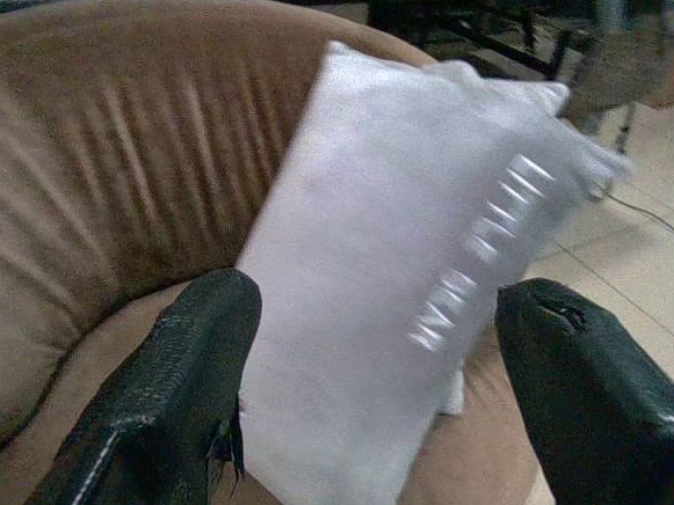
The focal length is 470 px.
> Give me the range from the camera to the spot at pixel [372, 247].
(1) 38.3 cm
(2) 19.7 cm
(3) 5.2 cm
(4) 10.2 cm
(1) 38.3 cm
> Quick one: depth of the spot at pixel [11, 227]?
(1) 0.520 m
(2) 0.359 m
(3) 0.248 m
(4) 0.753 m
(1) 0.520 m
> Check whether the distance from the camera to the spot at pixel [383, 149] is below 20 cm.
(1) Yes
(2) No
(2) No
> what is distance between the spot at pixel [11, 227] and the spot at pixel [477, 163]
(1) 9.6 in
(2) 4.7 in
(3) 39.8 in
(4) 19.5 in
(4) 19.5 in
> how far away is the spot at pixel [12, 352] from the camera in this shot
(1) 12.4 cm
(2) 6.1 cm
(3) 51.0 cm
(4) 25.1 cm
(3) 51.0 cm
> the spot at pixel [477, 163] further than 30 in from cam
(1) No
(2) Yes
(1) No
